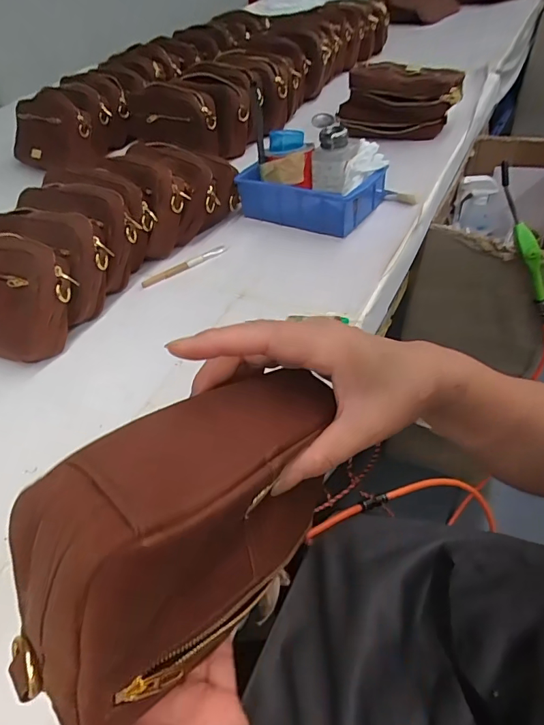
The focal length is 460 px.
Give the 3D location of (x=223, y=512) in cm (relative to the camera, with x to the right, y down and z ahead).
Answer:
(-2.0, 6.2, 19.1)

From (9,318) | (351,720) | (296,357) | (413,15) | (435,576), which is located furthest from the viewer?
(413,15)

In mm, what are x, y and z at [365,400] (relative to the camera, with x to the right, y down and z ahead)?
(50, 20, 245)

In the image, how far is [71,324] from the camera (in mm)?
571

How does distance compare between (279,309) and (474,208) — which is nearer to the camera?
(279,309)

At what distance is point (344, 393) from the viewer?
9.49 inches

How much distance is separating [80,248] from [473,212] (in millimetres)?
875

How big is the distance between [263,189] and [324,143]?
0.108m

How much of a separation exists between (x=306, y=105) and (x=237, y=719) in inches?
50.62

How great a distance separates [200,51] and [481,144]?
75.4 cm

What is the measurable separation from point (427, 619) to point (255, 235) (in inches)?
21.45

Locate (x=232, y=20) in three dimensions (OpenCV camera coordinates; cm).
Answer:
(-11.3, -98.4, 133.6)

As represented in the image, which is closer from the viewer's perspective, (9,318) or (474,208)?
(9,318)

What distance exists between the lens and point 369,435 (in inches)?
9.78

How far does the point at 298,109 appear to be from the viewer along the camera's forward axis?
1202 mm

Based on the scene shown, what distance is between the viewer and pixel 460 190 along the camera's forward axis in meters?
1.018

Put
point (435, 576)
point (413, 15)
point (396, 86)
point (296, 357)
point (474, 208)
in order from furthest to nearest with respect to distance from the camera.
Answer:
point (413, 15) → point (474, 208) → point (396, 86) → point (435, 576) → point (296, 357)

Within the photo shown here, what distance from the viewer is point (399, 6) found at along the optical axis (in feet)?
5.981

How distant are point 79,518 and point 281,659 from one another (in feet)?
1.347

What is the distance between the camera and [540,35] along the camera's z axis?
1983 millimetres

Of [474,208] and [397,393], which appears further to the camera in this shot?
[474,208]

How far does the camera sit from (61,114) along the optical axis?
900 millimetres

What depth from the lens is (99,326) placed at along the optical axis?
57.5cm
